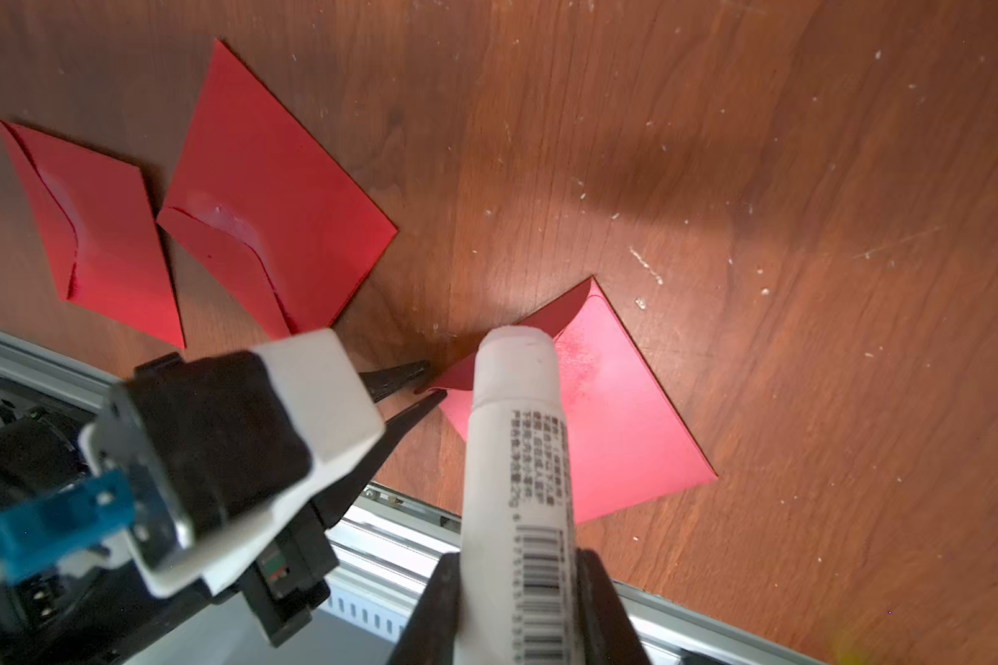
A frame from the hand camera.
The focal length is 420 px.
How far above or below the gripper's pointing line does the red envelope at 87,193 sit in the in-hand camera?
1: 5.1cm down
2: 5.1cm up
2
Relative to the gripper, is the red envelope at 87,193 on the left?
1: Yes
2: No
1
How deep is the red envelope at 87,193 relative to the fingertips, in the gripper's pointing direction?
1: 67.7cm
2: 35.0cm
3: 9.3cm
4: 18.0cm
4
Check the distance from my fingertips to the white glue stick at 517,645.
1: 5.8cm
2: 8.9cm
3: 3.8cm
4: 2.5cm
4
